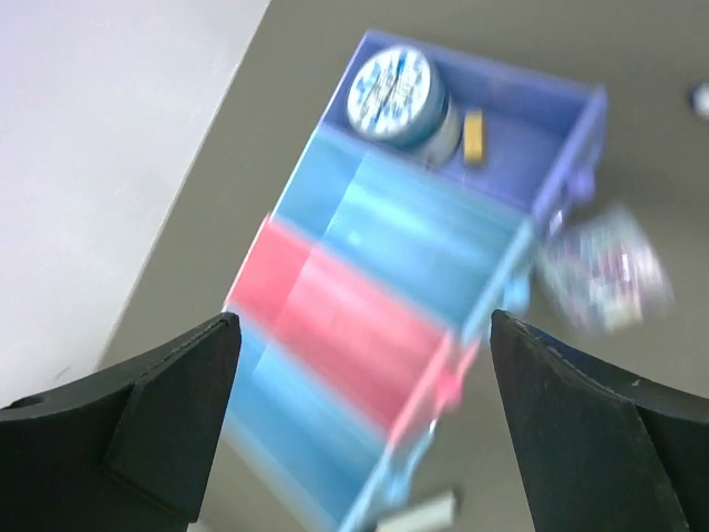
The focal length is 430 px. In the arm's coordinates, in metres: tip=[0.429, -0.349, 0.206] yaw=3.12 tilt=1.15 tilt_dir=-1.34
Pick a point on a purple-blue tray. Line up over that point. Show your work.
Purple-blue tray: at (545, 121)
Spot straight below the gripper: (458, 337)
Gap right in the picture ≈ 0.052 m
Gap up in the picture ≈ 0.141 m
Picture right, in the arm's axes = (cos(yaw), sin(yaw)) = (cos(3.12), sin(3.12)) = (-1.000, 0.022)
Picture up, in the arm's axes = (-sin(yaw), cos(yaw)) = (-0.022, -1.000)
Move = gap right × picture right + gap up × picture up = 0.052 × (-1.000, 0.022) + 0.141 × (-0.022, -1.000) = (-0.055, -0.140) m
New position = tip + move = (0.429, -0.349) + (-0.055, -0.140) = (0.374, -0.489) m
Distance to move = √((-0.055)² + (-0.140)²) = 0.150 m
Already lined up (within 0.02 m)? 0.150 ≥ 0.02, so no
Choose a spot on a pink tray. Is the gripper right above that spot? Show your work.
Pink tray: at (394, 362)
Spot straight below the gripper: (458, 337)
Gap right in the picture ≈ -0.073 m
Gap up in the picture ≈ -0.015 m
Picture right, in the arm's axes = (cos(yaw), sin(yaw)) = (cos(3.12), sin(3.12)) = (-1.000, 0.022)
Picture up, in the arm's axes = (-sin(yaw), cos(yaw)) = (-0.022, -1.000)
Move = gap right × picture right + gap up × picture up = -0.073 × (-1.000, 0.022) + (-0.015) × (-0.022, -1.000) = (0.073, 0.013) m
New position = tip + move = (0.429, -0.349) + (0.073, 0.013) = (0.502, -0.336) m
Distance to move = √(0.073² + 0.013²) = 0.074 m
Lined up (within 0.02 m)? 0.074 ≥ 0.02, so no
